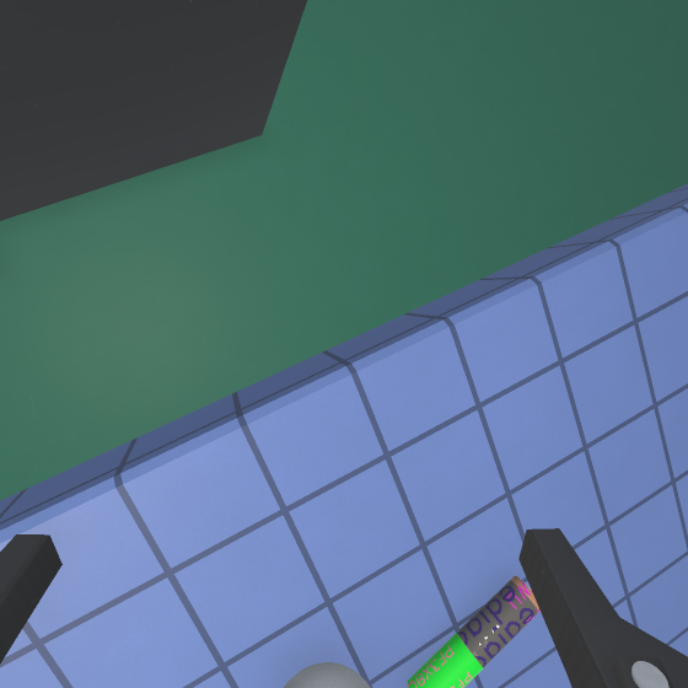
1. Is the battery located at 479,639 more than 0.3 meters from where the picture was taken? Write 1 for yes and 0 for no.
0
2. Quick one: depth of the surface at 267,609? (Unit: m) No need to be exact.
about 0.11 meters
3. Work out how far the surface at 140,198 is from the camera's viewpoint. (Unit: m) No need to be exact.
about 0.89 meters
4. Give me the range from the camera to the surface at 499,399. (Unit: m) No need to be exact.
about 0.13 meters
